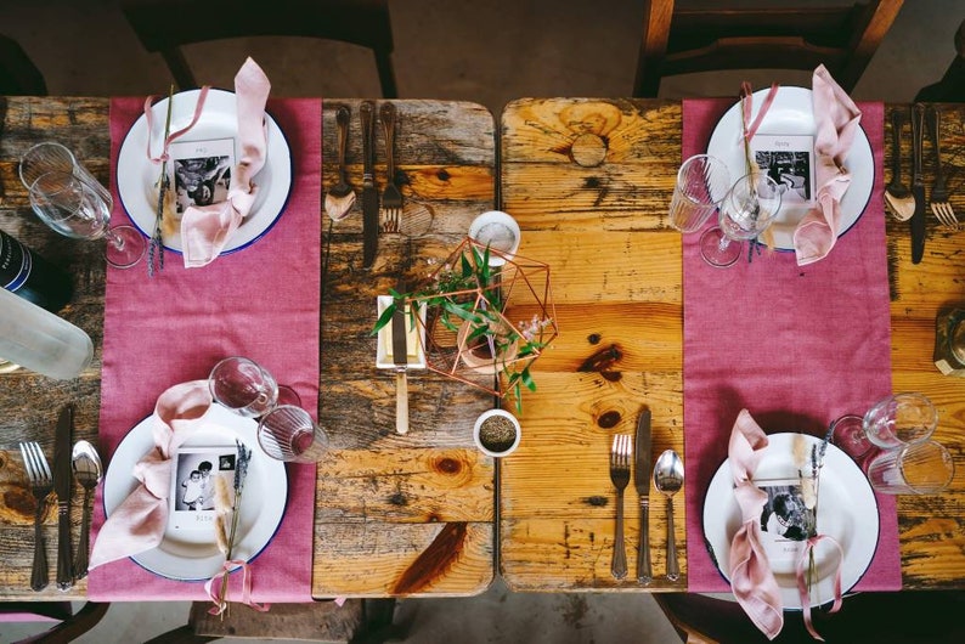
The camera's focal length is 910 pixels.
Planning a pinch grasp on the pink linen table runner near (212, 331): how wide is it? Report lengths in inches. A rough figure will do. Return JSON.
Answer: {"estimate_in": 11}
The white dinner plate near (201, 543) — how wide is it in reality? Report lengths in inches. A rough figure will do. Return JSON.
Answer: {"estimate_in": 9}
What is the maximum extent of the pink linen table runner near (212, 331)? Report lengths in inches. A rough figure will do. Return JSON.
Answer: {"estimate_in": 27}
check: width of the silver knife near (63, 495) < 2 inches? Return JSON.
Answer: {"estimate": true}
